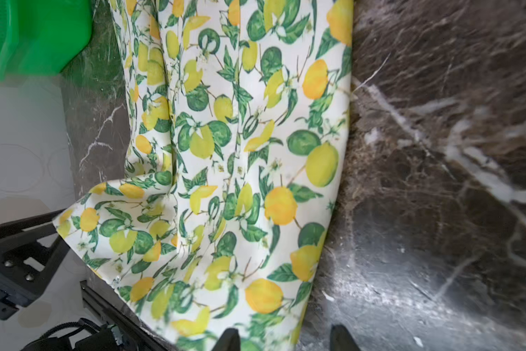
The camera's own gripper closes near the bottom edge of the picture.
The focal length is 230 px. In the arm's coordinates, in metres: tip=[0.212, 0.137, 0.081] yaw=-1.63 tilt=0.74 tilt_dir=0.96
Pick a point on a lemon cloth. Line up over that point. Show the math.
Lemon cloth: pixel (200, 235)
Going straight down, the gripper lands at: (355, 279)
Offset right in the picture ≈ -0.145 m
Offset up in the picture ≈ 0.011 m
Picture right, in the arm's axes = (cos(yaw), sin(yaw)) = (cos(-1.63), sin(-1.63)) = (-0.059, -0.998)
Picture up, in the arm's axes = (-sin(yaw), cos(yaw)) = (0.998, -0.059)
Move = offset right * picture right + offset up * picture up = -0.145 * (-0.059, -0.998) + 0.011 * (0.998, -0.059) = (0.020, 0.144) m
Goal = tip + move = (0.212, 0.137) + (0.020, 0.144) = (0.232, 0.281) m
Distance to move = sqrt(0.020^2 + 0.144^2) = 0.145 m
Already lined up (within 0.02 m)? 0.145 >= 0.02, so no
